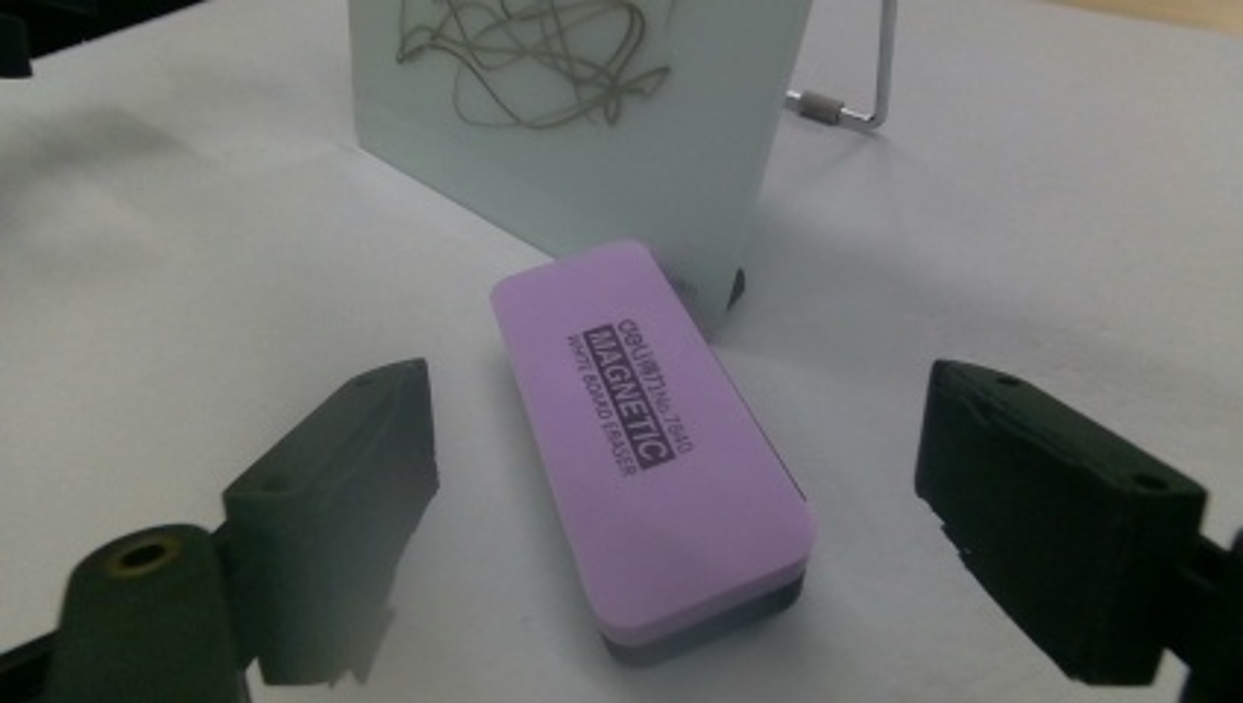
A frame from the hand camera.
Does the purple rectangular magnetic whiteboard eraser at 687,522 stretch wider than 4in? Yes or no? no
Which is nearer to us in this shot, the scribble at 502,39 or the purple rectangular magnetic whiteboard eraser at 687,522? The purple rectangular magnetic whiteboard eraser, it seems.
